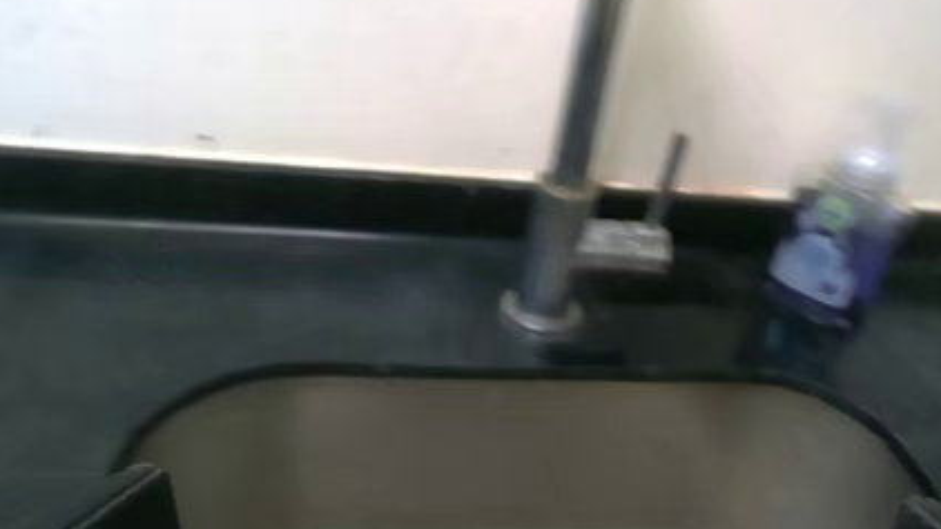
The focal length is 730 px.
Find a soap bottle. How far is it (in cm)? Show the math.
Position in the image: (832, 253)
Endpoints: (803, 315), (898, 105)
Apparent size = √((898 - 803)² + (315 - 105)²) = 230 px
Physical size ≈ 15.3 cm
Depth = focal length · physical size / apparent size = 730 · 15.3 / 230 = 48.6 cm
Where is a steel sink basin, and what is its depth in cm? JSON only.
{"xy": [451, 521], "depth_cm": 49.6}
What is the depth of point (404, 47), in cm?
47.1
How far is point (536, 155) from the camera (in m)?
0.524
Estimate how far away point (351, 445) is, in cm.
44.6
